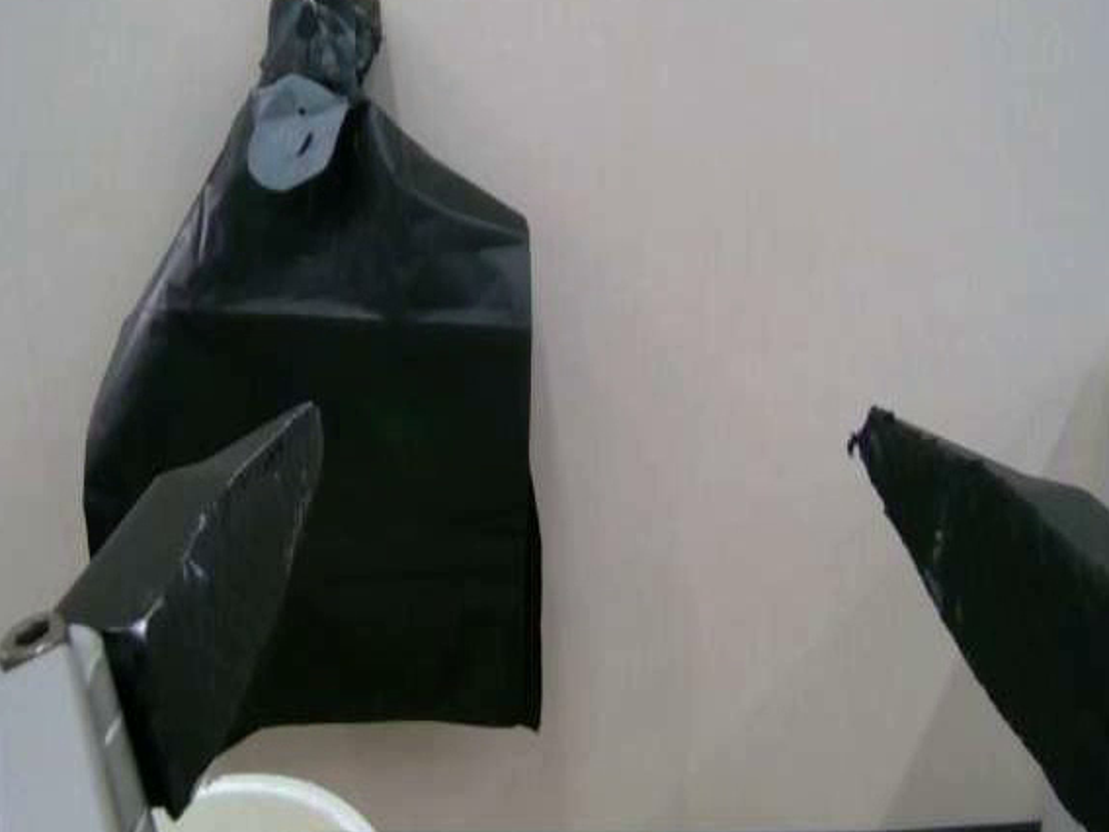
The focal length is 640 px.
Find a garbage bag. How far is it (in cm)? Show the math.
Location: (356, 282)
Opposite edges: (114, 353), (529, 348)
Size in pixels = sqrt((529 - 114)^2 + (353 - 348)^2) = 415 px
Actual size ≈ 28.4 cm
Depth = focal length * actual size / size in pixels = 640 * 28.4 / 415 = 43.8 cm
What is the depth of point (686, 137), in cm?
46.8
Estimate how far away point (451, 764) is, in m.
0.583
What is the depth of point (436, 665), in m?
0.485
